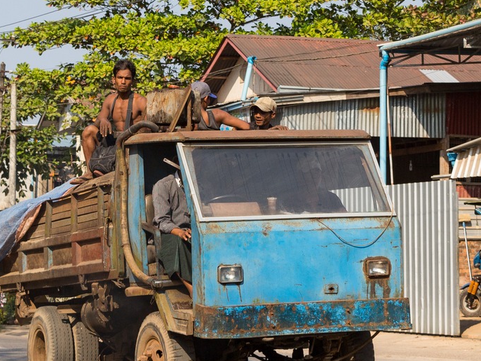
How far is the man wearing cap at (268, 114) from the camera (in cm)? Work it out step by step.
Edge pixels: (251, 129), (288, 129)
Real size ≈ 33.3 cm
Size in pixels = 288 - 251 = 37 px
Focal length ≈ 1050 px
Depth = focal length × real size / size in pixels = 1050 × 33.3 / 37 = 945.0 cm
